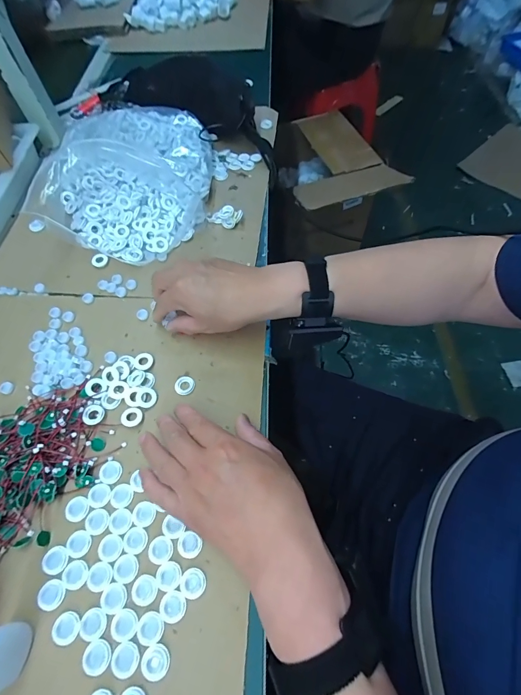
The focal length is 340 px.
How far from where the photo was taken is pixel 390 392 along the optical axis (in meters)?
1.157

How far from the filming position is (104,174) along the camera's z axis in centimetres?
58.9

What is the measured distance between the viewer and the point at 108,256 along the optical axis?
49.6 cm

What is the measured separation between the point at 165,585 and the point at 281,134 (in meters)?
1.416

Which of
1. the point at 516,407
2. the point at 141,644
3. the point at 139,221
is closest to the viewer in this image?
the point at 141,644

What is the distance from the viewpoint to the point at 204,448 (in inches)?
11.80

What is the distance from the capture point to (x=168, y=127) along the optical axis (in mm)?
604

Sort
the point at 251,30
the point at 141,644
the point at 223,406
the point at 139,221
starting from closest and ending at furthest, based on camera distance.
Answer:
the point at 141,644
the point at 223,406
the point at 139,221
the point at 251,30

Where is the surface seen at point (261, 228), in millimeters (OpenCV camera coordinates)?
(1, -184, 528)

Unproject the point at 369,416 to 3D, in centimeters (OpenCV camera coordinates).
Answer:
(17.7, 11.2, 55.8)

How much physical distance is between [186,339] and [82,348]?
0.429ft

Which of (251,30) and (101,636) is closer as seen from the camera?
(101,636)

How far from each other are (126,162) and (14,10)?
2.317 ft

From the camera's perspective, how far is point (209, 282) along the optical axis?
0.371m

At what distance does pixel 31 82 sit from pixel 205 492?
739 mm

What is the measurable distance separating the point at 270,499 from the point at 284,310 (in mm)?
189

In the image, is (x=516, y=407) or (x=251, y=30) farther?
(x=516, y=407)

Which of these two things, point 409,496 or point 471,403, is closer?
point 409,496

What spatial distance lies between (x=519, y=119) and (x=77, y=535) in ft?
8.530

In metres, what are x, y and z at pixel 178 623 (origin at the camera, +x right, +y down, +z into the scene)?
(-0.072, 0.241, 0.298)

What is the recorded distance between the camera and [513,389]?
1140mm

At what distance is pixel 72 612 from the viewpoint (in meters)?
0.304

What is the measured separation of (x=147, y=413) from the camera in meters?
0.392
